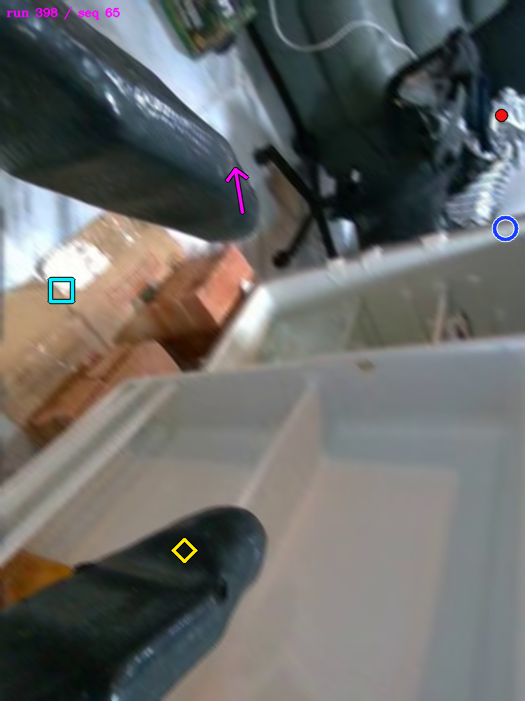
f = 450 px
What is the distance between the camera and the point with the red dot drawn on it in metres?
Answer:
1.261 meters
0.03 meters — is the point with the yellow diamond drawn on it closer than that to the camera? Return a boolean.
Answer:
false
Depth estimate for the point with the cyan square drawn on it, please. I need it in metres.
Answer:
0.887 meters
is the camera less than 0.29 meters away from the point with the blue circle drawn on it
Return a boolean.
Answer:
false
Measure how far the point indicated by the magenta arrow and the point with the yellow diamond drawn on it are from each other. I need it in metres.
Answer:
0.070 meters
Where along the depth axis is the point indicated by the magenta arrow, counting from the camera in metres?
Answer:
0.080 meters
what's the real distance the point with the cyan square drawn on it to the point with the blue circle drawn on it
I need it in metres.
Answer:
0.818 meters
